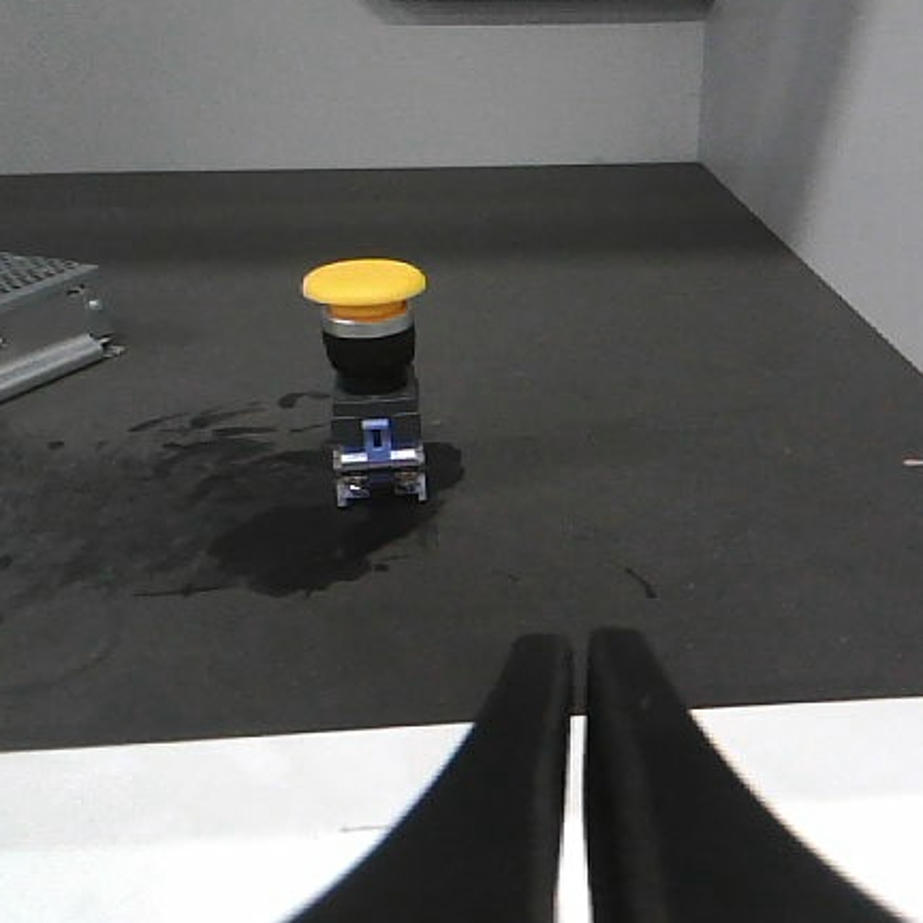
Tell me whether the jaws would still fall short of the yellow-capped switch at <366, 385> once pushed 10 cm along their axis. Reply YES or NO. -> YES
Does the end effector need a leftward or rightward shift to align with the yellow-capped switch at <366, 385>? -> left
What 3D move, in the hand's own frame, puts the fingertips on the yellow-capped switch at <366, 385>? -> left: 6.5 cm / down: 3.3 cm / forward: 22.4 cm
